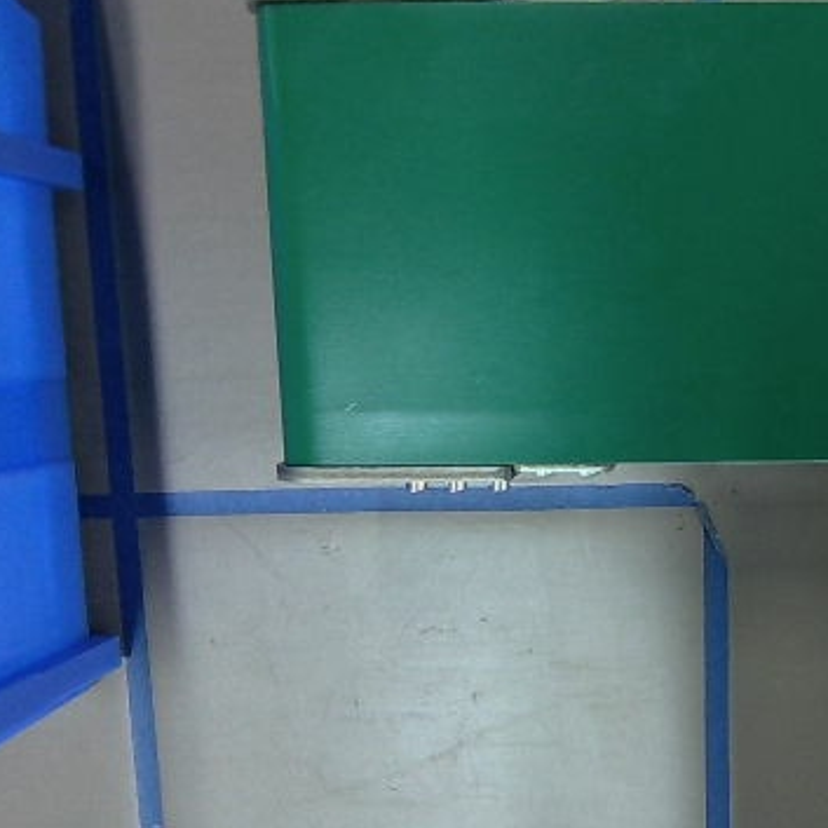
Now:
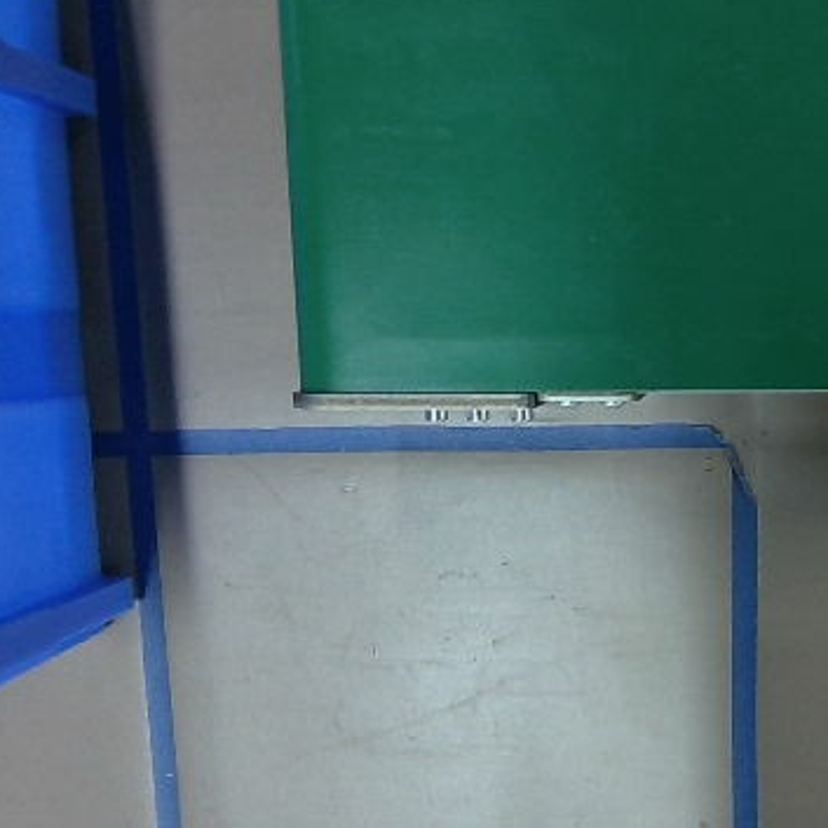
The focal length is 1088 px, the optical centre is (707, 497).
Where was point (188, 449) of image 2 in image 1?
[174, 510]
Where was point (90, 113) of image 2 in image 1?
[76, 188]
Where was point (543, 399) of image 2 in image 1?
[519, 471]
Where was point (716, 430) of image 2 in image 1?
[688, 489]
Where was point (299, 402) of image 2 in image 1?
[282, 474]
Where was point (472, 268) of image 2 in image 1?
[451, 347]
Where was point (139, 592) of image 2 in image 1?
[126, 650]
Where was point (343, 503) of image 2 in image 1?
[326, 562]
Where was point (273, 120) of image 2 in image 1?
[256, 194]
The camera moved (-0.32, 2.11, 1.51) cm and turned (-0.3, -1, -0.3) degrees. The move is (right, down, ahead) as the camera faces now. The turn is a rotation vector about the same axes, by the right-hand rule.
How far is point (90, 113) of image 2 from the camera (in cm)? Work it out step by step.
Same point in image 1: (76, 188)
Lens distortion: small
With the camera's turn undone = (76, 188) rotated by (0.3, 1, 0.3) degrees = (102, 182)
Disparity in y = 182 - 113 = 69 px
Pixels from centre = 182 - 497 = -315 px
Depth = (focal length * move down - pixels from centre * move ahead) / disparity = (1088 * 2.11 - (-315) * 1.51) / 69 = (2295.68 - (-475.65)) / 69 = 2771.33 / 69 = 40.2 cm
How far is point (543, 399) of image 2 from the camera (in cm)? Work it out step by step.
Same point in image 1: (519, 471)
Lens distortion: small
With the camera's turn undone = (519, 471) rotated by (0.3, 1, 0.3) degrees = (539, 464)
Disparity in y = 464 - 399 = 65 px
Pixels from centre = 464 - 497 = -33 px
Depth = (focal length * move down - pixels from centre * move ahead) / disparity = (1088 * 2.11 - (-33) * 1.51) / 65 = (2295.68 - (-49.83)) / 65 = 2345.51 / 65 = 36.1 cm
